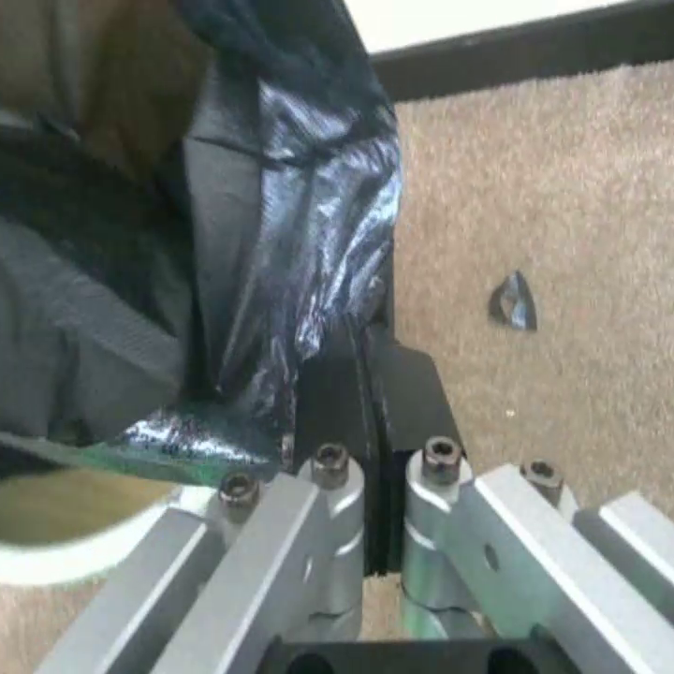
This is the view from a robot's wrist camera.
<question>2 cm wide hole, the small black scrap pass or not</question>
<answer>No</answer>
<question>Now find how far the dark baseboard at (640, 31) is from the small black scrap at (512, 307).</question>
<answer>Best guess: 26.8 cm.</answer>
